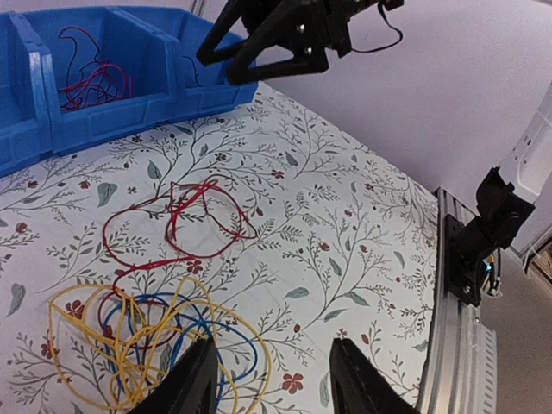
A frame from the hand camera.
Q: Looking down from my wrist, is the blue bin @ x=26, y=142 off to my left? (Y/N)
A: Y.
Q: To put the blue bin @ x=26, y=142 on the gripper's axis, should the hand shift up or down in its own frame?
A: In the gripper's frame, the vertical direction toward the blue bin @ x=26, y=142 is up.
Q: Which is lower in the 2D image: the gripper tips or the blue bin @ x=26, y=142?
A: In the 2D image, the gripper tips appear lower than the blue bin @ x=26, y=142.
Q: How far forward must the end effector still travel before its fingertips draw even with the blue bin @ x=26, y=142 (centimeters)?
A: Projected onto the approach axis, the distance from the fingertips to the blue bin @ x=26, y=142 comes to 13.4 cm.
